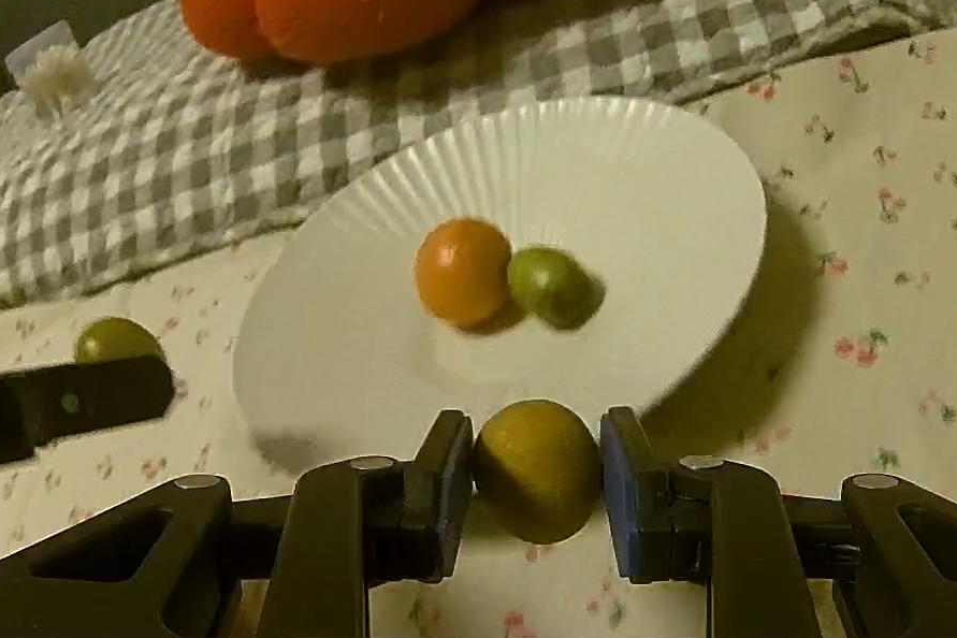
Is the yellow-green fruit seen at x=537, y=460 too wide to fit between gripper fingers that open to 1.5 inches?
No
Is the width of the green fruit seen at x=549, y=286 too great for fingers that open to 2 inches?
No
What 3D move in camera directions (left/right, up/down, forward/back) takes the yellow-green fruit seen at x=537, y=460 to the position of the green fruit seen at x=549, y=286? [inches]
Right: 0.1 inches, then up: 0.7 inches, then forward: 6.6 inches
